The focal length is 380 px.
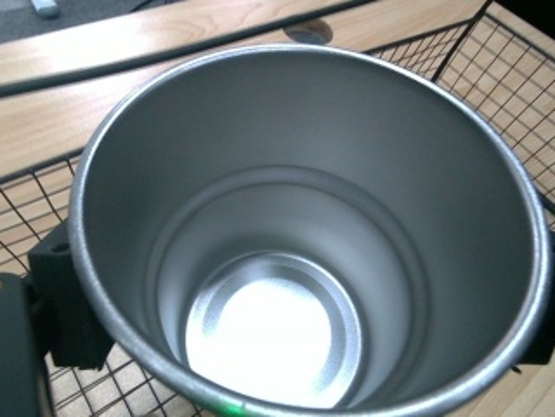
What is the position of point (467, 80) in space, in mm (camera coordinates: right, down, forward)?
(173, -117, 348)

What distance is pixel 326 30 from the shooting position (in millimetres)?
362

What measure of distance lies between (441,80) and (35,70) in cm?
33.6

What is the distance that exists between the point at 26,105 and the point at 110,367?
0.191 metres

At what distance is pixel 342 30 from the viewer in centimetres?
36.6

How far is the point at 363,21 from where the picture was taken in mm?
380

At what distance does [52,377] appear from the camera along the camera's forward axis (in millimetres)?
167

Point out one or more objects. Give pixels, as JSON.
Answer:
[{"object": "cup", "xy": [304, 242]}]

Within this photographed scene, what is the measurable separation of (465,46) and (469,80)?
2.41 inches

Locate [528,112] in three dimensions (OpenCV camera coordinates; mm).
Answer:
(223, -86, 342)

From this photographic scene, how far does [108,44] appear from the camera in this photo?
0.981 ft

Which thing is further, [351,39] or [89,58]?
[351,39]

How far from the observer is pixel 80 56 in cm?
28.6

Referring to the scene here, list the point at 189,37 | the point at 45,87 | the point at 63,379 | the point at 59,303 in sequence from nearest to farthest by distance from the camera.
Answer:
the point at 59,303 → the point at 45,87 → the point at 63,379 → the point at 189,37

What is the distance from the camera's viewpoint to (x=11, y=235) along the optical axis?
0.203m

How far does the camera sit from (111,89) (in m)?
0.273

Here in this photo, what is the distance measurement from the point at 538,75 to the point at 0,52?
47.7 cm

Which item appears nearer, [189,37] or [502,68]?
[189,37]
